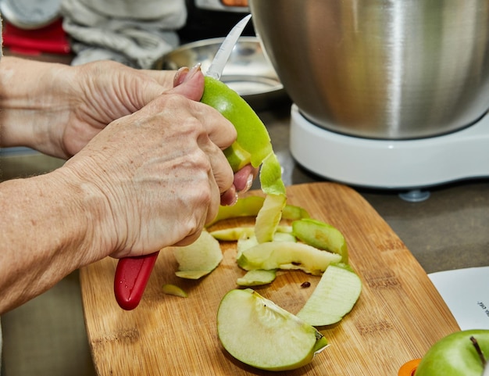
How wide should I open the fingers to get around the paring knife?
1.9 cm.

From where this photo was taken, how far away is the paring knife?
58.1 cm.

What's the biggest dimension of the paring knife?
18.4 cm.

